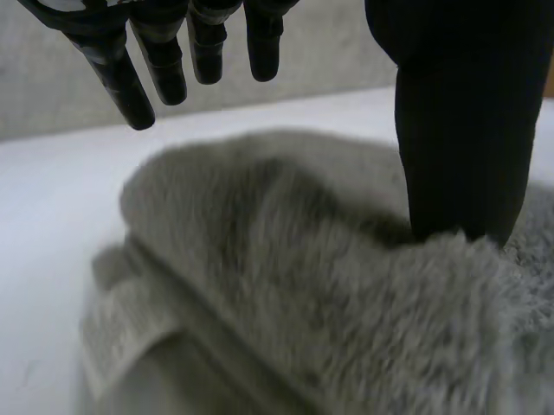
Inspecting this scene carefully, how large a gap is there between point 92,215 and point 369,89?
2.315ft

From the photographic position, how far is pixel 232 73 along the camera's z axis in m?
0.65

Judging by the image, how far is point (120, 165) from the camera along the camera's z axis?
0.40 metres

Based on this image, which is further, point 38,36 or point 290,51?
point 290,51

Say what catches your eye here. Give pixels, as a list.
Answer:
- towel (286, 268)

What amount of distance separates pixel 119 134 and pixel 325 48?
0.46 meters

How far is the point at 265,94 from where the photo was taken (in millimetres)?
699

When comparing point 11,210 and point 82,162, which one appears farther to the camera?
point 82,162

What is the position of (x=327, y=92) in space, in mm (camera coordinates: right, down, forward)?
(112, -267, 764)

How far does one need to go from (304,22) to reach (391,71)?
27.4cm

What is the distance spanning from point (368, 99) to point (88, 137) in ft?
1.72

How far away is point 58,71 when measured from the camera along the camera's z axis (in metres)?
0.53

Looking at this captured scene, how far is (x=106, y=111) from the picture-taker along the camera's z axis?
57.8cm

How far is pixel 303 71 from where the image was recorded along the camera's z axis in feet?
2.36

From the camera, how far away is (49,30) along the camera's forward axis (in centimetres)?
50.3

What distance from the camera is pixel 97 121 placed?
1.894ft

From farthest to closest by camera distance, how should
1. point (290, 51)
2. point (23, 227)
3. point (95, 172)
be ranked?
1. point (290, 51)
2. point (95, 172)
3. point (23, 227)

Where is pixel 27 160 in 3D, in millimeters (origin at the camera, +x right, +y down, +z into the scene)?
(-316, -63, 425)
